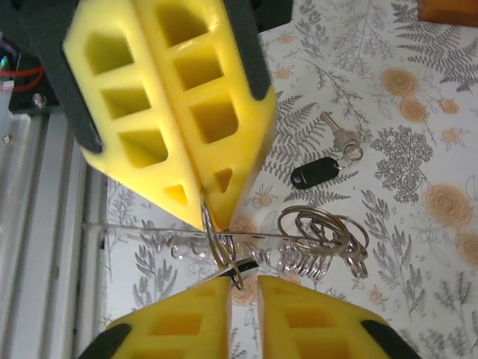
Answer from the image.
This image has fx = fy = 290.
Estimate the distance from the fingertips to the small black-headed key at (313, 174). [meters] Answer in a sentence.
I estimate 0.196 m.
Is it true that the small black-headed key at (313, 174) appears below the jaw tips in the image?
No.
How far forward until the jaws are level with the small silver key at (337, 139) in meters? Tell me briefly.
0.214 m.
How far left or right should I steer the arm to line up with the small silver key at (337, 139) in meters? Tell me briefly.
Approximately 0.098 m right.
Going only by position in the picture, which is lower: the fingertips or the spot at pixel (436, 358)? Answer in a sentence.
In the picture, the spot at pixel (436, 358) appears lower than the fingertips.
